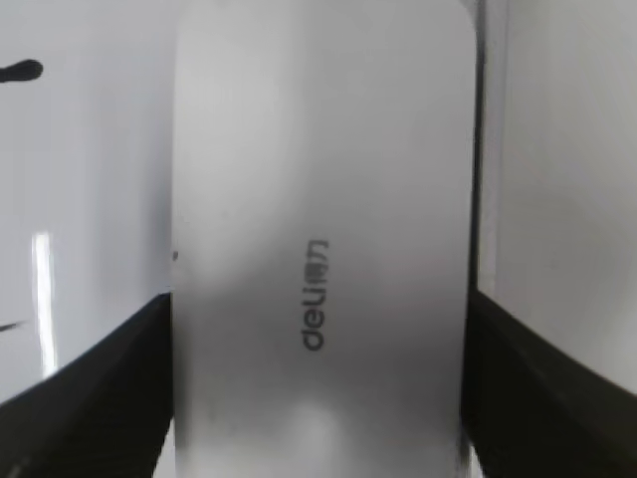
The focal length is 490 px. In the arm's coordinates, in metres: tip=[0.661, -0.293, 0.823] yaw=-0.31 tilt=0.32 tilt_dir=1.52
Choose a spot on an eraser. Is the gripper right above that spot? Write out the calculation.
Eraser: at (318, 199)
Where the gripper would land: (316, 323)
Gap right in the picture ≈ 0.002 m
Gap up in the picture ≈ 0.032 m
Picture right, in the arm's axes = (cos(yaw), sin(yaw)) = (cos(-0.31), sin(-0.31)) = (0.952, -0.305)
Picture up, in the arm's axes = (-sin(yaw), cos(yaw)) = (0.305, 0.952)
Move = gap right × picture right + gap up × picture up = 0.002 × (0.952, -0.305) + 0.032 × (0.305, 0.952) = (0.012, 0.030) m
Target = tip + move = (0.661, -0.293) + (0.012, 0.030) = (0.673, -0.263) m
Distance to move = √(0.012² + 0.030²) = 0.032 m
Lined up (within 0.02 m)? 0.032 ≥ 0.02, so no
